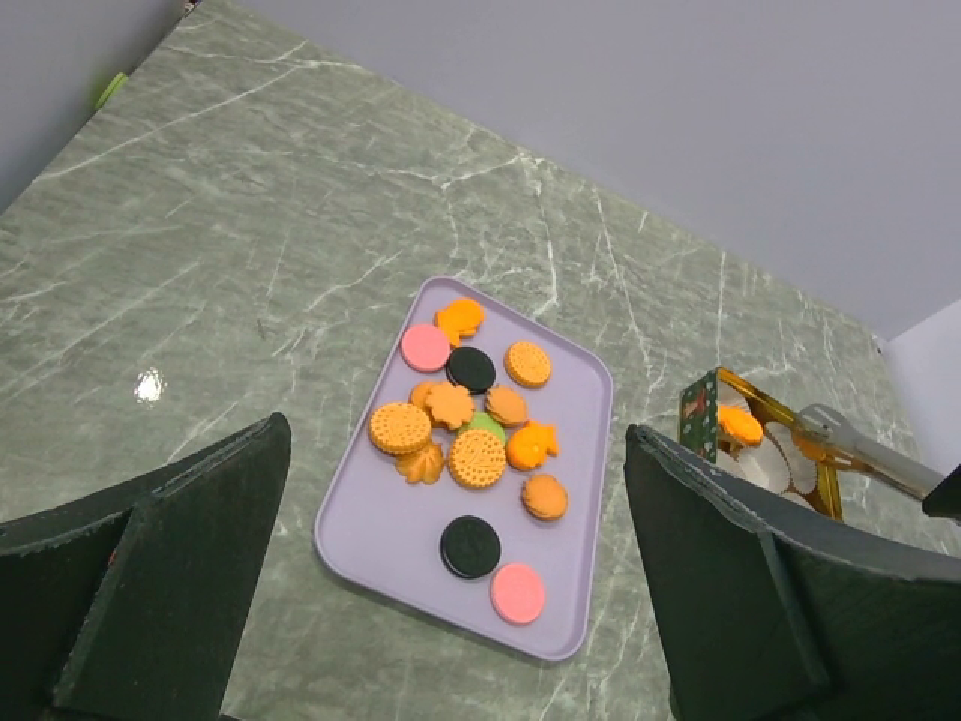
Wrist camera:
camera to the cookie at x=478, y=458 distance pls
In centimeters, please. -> I'd say 47.5 cm.
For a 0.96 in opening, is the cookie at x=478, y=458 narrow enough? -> No.
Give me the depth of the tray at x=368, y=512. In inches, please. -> About 16.9 in from the camera.
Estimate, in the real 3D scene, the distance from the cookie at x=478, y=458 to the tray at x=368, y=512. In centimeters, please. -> About 9.8 cm, straight-line.
